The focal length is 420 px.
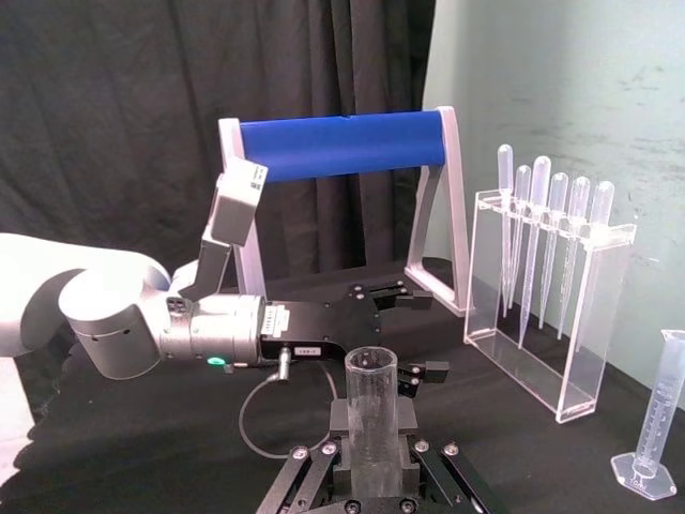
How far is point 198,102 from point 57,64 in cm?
32.5

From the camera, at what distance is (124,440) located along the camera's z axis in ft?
1.30

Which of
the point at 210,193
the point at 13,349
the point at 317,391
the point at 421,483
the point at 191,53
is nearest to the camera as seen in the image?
the point at 421,483

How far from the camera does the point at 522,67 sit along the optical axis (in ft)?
2.95

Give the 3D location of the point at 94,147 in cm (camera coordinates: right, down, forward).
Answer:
(-63.7, -29.4, 105.5)

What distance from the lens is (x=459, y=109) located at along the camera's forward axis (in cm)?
115.6

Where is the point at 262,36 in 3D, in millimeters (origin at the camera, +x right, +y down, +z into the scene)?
(-200, -540, 996)

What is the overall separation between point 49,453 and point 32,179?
0.94m

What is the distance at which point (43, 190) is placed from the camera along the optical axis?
3.529ft

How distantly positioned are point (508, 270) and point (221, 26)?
35.77 inches

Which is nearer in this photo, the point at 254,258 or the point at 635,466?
the point at 635,466

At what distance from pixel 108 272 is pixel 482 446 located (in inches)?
13.71

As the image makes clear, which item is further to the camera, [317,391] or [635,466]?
[317,391]

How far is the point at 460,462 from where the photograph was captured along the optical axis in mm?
142

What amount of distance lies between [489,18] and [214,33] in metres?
0.65

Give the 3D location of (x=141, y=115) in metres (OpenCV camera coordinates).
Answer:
(-0.511, -0.371, 1.043)

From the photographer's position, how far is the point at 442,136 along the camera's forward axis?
55.0 cm

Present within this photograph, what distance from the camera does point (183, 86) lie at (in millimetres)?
1032

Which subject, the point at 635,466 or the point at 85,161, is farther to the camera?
the point at 85,161

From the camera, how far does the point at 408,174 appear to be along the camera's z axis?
869 mm

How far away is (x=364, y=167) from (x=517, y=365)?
292 mm

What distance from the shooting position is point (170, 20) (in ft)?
3.21

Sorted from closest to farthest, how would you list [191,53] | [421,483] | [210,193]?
[421,483], [191,53], [210,193]
